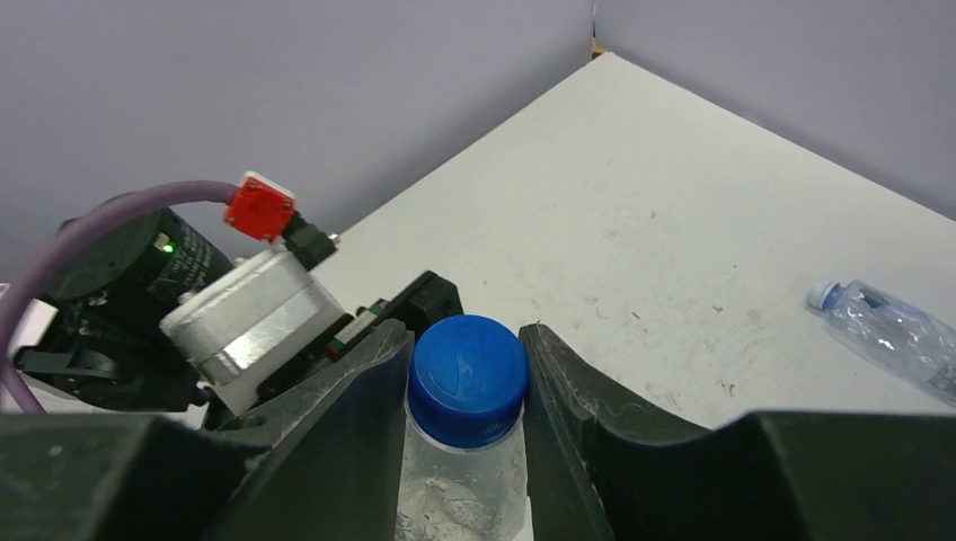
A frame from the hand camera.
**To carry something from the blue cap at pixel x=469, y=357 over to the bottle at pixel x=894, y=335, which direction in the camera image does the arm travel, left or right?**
right

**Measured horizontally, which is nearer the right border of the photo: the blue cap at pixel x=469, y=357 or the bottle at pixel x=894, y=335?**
the bottle

